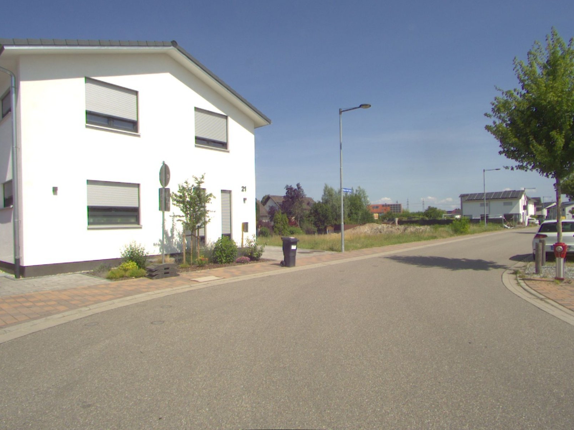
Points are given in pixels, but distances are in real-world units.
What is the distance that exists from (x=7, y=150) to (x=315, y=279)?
10066 mm

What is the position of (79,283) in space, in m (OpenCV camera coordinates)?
(-4.93, 1.58, 8.26)

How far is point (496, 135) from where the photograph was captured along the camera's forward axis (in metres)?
11.5

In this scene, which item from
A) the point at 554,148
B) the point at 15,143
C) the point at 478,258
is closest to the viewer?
the point at 15,143

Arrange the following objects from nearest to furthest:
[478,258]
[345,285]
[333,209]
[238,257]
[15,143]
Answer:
1. [345,285]
2. [15,143]
3. [238,257]
4. [478,258]
5. [333,209]

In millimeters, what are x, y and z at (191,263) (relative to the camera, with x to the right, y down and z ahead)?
(-3249, 1570, 11797)

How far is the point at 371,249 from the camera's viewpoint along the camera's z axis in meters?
18.3

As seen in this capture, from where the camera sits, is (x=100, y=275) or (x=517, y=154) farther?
(x=517, y=154)

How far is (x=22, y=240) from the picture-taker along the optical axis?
31.1ft

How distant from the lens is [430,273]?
10.6m

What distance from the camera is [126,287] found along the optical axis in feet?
26.0

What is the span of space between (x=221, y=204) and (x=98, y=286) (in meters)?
7.06

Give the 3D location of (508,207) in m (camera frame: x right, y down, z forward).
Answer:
(47.53, -1.58, 76.73)

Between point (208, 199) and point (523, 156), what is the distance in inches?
382

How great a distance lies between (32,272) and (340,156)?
41.1 ft

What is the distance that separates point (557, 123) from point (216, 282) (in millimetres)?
10123

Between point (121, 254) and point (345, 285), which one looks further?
point (121, 254)

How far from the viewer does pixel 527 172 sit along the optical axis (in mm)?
11349

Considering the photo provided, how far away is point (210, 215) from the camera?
14.0 m

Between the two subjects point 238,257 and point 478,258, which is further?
point 478,258

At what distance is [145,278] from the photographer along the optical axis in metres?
9.04

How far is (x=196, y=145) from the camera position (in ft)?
44.7

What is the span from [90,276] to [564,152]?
13.1 meters
